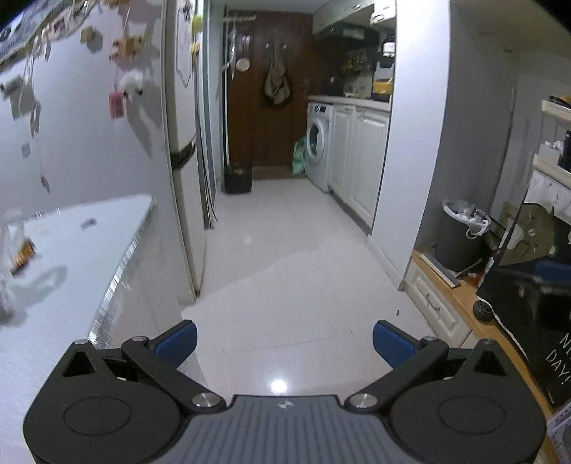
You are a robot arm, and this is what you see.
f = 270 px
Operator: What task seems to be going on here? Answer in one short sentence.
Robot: The open gripper is empty and may be moving through the room, but no clear task can be seen.
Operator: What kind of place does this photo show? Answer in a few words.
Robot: Inside a home, facing a hallway
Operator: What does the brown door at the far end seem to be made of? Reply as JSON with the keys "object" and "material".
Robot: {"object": "brown door", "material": "wood"}
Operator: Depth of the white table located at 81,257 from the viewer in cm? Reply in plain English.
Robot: Roughly 26 cm from the viewpoint.
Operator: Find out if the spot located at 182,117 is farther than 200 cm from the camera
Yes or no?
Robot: No
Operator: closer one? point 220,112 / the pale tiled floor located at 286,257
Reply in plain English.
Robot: That's the pale tiled floor located at 286,257.
